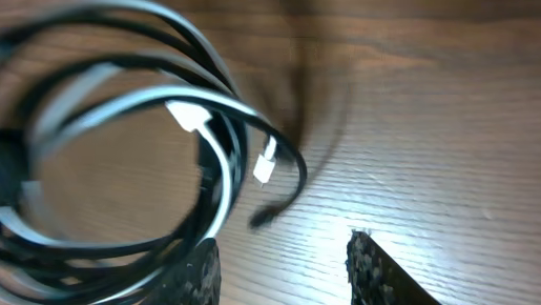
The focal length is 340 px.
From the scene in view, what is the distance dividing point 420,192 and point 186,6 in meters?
0.202

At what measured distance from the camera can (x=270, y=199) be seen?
0.788 ft

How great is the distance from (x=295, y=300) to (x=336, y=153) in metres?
0.113

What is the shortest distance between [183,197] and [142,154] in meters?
0.053

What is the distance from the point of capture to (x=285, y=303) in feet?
0.818

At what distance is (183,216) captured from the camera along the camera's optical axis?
27.9 centimetres

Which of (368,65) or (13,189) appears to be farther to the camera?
(368,65)

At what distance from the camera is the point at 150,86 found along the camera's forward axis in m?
0.273

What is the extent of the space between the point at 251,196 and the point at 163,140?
0.289 feet

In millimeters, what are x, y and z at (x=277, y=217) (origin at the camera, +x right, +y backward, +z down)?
(5, -240, 45)

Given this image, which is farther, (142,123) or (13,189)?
(142,123)

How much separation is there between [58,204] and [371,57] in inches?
13.33

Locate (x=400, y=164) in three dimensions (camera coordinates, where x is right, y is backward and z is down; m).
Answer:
(0.076, -0.197, 0.007)

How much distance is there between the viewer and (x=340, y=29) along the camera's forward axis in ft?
0.656

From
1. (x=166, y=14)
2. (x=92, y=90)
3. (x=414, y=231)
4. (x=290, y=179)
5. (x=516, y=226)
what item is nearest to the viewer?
(x=516, y=226)

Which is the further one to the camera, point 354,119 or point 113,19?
point 113,19

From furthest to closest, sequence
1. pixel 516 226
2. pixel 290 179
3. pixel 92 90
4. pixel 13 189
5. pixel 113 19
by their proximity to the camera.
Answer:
pixel 92 90, pixel 113 19, pixel 290 179, pixel 516 226, pixel 13 189

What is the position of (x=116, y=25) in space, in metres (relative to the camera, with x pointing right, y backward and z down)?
(-0.127, -0.279, -0.104)

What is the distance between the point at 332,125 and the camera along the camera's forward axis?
212 mm

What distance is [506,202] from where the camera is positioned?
0.177 meters

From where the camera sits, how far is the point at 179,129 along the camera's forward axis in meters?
0.267

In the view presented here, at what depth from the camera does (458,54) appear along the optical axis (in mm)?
175

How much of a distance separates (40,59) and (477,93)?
0.370 m
